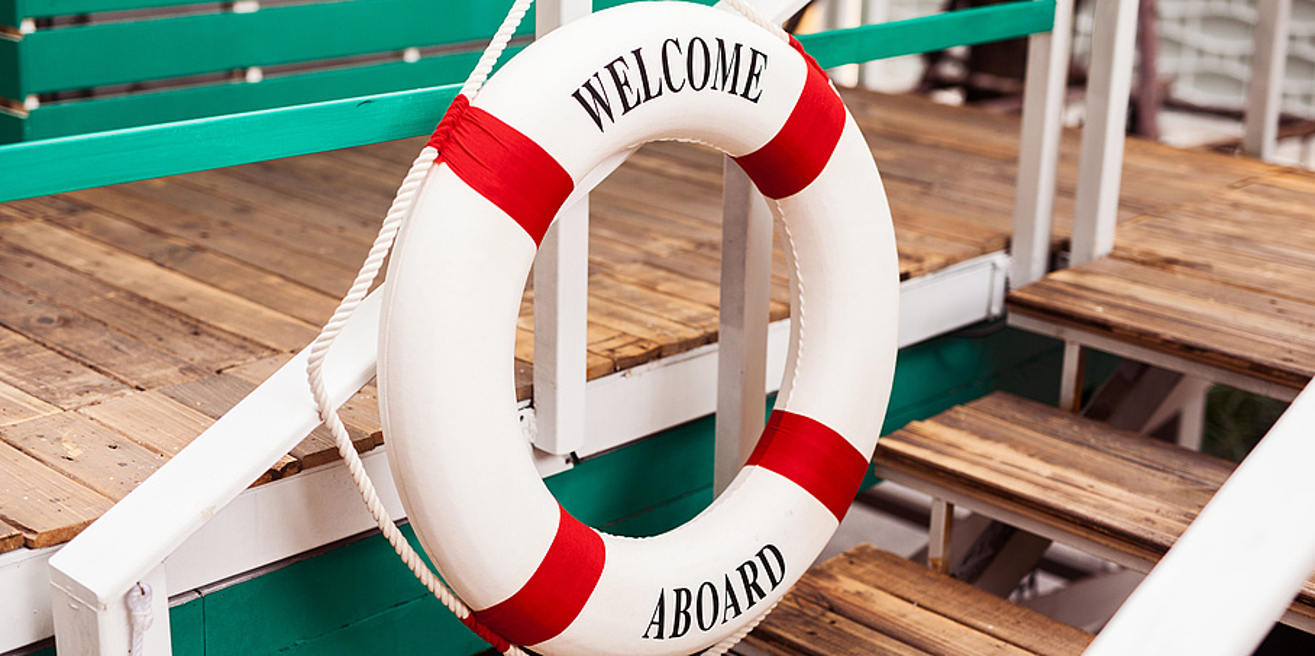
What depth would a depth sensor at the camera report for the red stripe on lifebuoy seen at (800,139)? 2.44 m
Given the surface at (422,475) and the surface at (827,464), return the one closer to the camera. the surface at (422,475)
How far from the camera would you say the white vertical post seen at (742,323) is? 2.63 m
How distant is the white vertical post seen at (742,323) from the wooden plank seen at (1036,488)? 0.47 m
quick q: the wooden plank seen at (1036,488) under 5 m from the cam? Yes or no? yes
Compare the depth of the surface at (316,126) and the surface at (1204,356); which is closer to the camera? the surface at (316,126)
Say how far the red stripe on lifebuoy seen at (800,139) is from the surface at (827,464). 0.41 m
